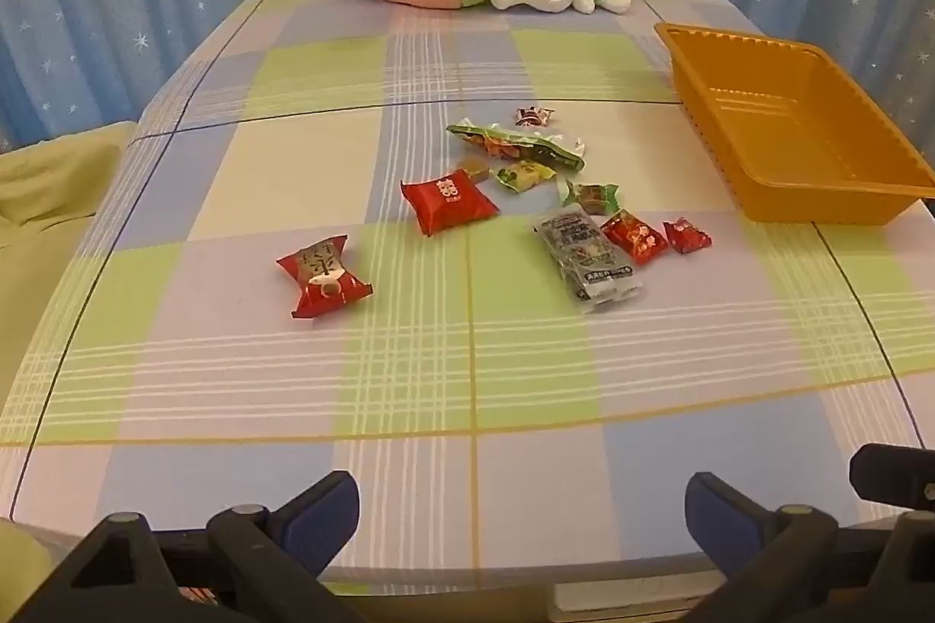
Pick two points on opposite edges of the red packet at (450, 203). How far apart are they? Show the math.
Actual size ≈ 3.7 cm
Edges: (442, 176), (457, 226)
Apparent size = sqrt((457 - 442)^2 + (226 - 176)^2) = 52 px
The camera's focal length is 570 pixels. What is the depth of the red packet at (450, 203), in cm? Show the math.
Depth = focal length * actual size / apparent size = 570 * 3.7 / 52 = 40.6 cm
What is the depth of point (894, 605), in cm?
5.8
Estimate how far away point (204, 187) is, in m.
0.424
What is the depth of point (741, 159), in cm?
37.4
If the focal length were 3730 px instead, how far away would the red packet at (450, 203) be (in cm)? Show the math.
Depth = focal length * actual size / apparent size = 3730 * 3.7 / 52 = 265.4 cm
